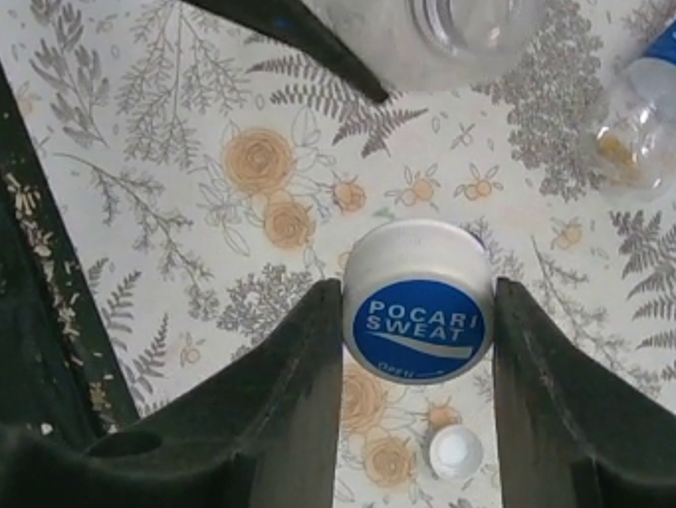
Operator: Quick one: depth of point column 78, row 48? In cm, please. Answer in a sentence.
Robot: As far as I can tell, point column 78, row 48 is 46.9 centimetres from the camera.
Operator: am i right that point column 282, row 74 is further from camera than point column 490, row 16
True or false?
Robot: true
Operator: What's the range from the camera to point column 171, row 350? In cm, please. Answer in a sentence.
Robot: In this image, the depth of point column 171, row 350 is roughly 45.4 centimetres.
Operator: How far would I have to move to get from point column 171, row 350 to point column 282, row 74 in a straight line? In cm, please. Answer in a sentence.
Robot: The distance separating point column 171, row 350 and point column 282, row 74 is roughly 17.2 centimetres.
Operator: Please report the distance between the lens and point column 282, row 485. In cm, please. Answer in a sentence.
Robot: Measured from the camera, point column 282, row 485 is 7.2 centimetres away.
